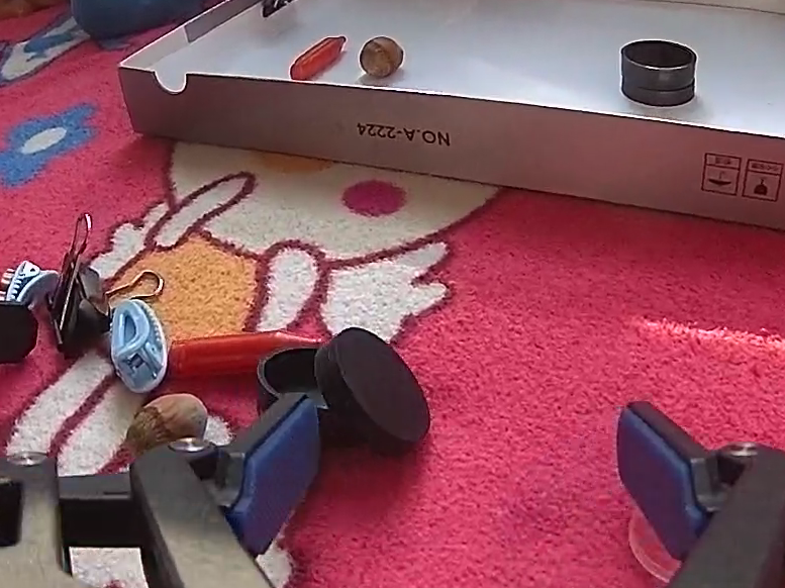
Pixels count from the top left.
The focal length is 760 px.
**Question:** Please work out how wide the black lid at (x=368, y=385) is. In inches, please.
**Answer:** 1.2 inches

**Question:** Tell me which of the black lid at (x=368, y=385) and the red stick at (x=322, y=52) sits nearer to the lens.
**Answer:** the black lid

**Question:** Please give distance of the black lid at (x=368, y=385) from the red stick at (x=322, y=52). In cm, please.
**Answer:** 23.9 centimeters

